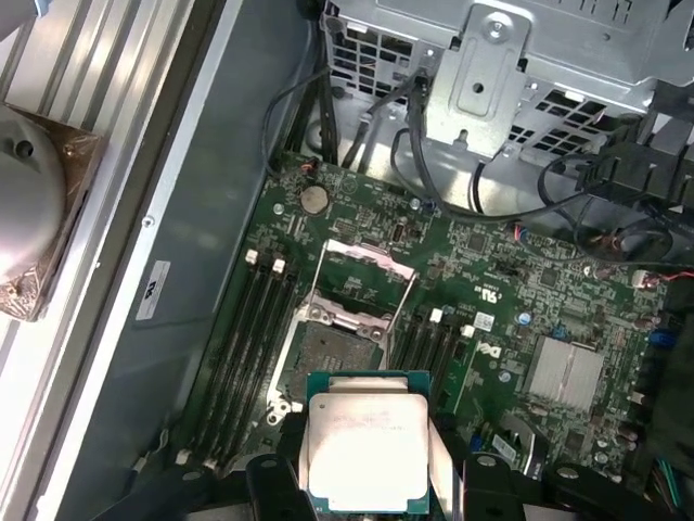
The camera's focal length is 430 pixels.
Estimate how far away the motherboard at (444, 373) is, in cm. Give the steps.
Physical size ~ 31.1 cm
Opposite edges: (224, 299), (637, 438)
Size in pixels = sqrt((637 - 224)**2 + (438 - 299)**2) = 436 px
Depth = focal length * physical size / size in pixels = 430 * 31.1 / 436 = 30.7 cm
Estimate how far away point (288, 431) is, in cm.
13.9
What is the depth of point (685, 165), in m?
0.243
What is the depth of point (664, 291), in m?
0.309
